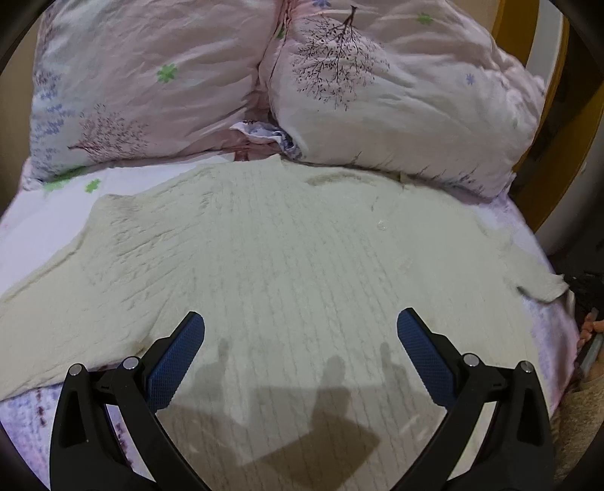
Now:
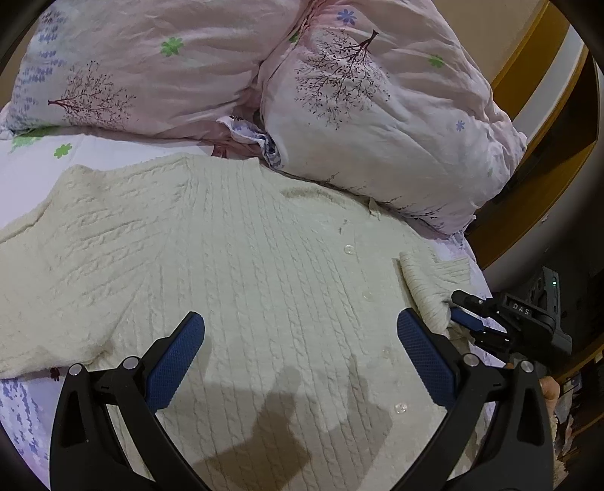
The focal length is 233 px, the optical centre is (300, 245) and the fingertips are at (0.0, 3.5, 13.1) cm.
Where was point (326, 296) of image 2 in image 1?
[361, 274]
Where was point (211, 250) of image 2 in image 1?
[241, 244]
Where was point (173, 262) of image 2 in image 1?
[204, 261]
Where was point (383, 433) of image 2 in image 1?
[427, 414]
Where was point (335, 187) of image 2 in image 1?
[362, 167]
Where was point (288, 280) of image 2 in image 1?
[319, 262]
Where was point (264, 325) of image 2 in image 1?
[296, 309]
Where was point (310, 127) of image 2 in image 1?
[319, 113]
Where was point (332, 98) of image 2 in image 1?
[333, 80]
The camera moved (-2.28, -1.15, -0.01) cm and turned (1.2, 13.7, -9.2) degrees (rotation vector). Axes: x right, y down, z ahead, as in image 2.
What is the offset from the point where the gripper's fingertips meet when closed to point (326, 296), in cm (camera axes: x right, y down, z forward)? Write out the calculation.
In image 1: (361, 274)
Lens distortion: small
With the camera's turn undone = (361, 274) rotated by (-1.2, -13.7, 9.2) degrees = (299, 283)
Parallax in x = 299 - 326 = -27 px
Pixels from centre = 299 - 300 = -1 px
Depth = (focal length · move right - pixels from centre · move ahead) / parallax = (233 · (-2.28) - (-1) · (-0.01)) / (-27) = (-531.24 - 0.01) / (-27) = -531.25 / (-27) = 19.7 cm
Right of the camera ≈ 2.3 cm
Down from the camera ≈ 4.5 cm
From the fingertips = (right, down, depth) - fingertips = (2.3, 4.5, 19.7) - (0.0, 3.5, 13.1) = (2.3, 1.0, 6.6) cm
Would the fingertips close on that exact spot? no
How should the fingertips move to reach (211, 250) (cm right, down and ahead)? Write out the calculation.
In image 1: (241, 244)
Lens distortion: too large to triangulate
Estimated depth ≈ 17.2 cm
Right of the camera ≈ -6.9 cm
Down from the camera ≈ 0.4 cm
From the fingertips = (right, down, depth) - fingertips = (-6.9, 0.4, 17.2) - (0.0, 3.5, 13.1) = (-6.9, -3.1, 4.1) cm
Would the fingertips close on that exact spot? no
